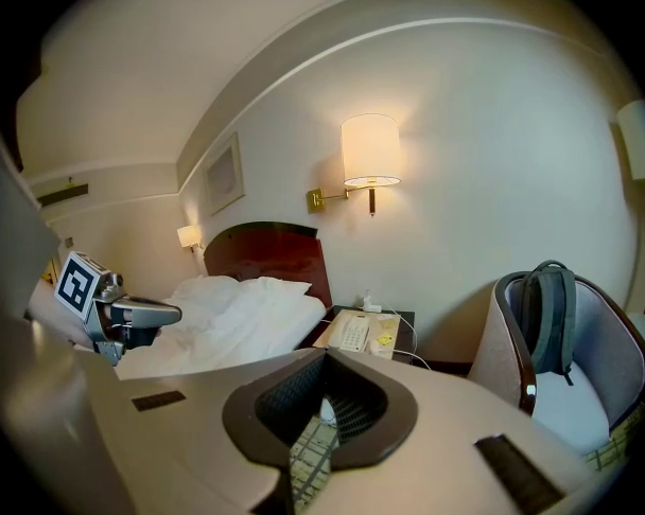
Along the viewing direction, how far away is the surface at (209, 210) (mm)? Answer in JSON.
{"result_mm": 1649}
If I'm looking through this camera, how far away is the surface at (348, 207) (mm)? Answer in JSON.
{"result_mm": 855}
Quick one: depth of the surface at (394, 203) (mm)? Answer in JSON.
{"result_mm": 735}
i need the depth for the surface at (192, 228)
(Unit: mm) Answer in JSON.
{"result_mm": 1924}
